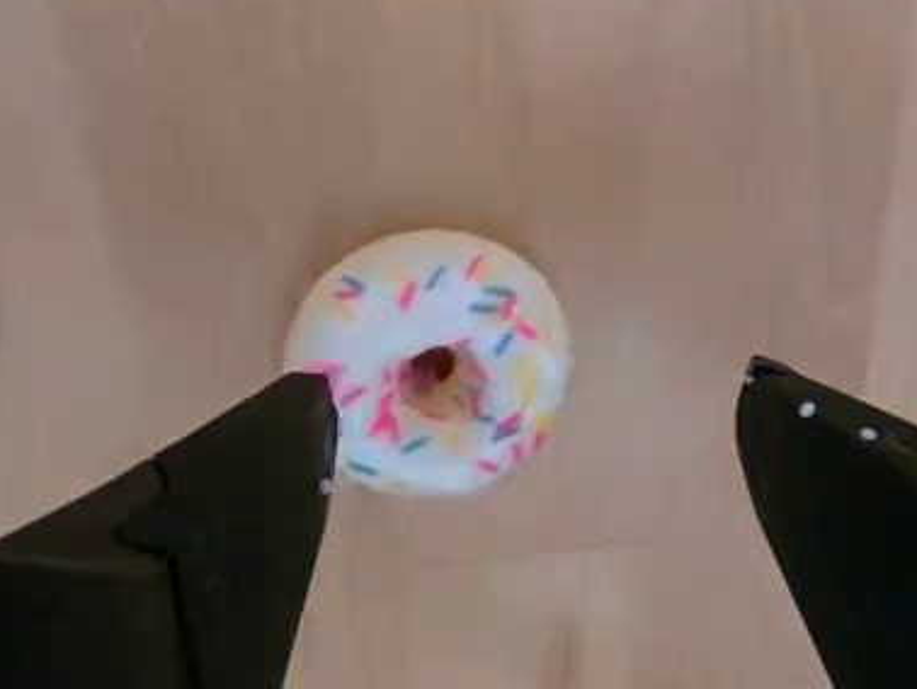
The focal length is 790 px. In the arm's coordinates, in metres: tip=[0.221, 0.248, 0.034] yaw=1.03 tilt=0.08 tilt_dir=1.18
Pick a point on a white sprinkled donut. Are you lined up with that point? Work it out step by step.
White sprinkled donut: pixel (428, 362)
Spot straight below the gripper: (523, 341)
Error right in the image ≈ -0.015 m
Error up in the image ≈ -0.007 m
Image right, in the arm's axes = (cos(yaw), sin(yaw)) = (cos(1.03), sin(1.03)) = (0.515, 0.857)
Image up, in the arm's axes = (-sin(yaw), cos(yaw)) = (-0.857, 0.515)
Move = error right · image right + error up · image up = -0.015 · (0.515, 0.857) + (-0.007) · (-0.857, 0.515) = (-0.002, -0.016) m
Target = tip + move = (0.221, 0.248) + (-0.002, -0.016) = (0.219, 0.232) m
Length of the move = √((-0.002)² + (-0.016)²) = 0.016 m
Lined up (within 0.02 m)? 0.016 < 0.02, so yes
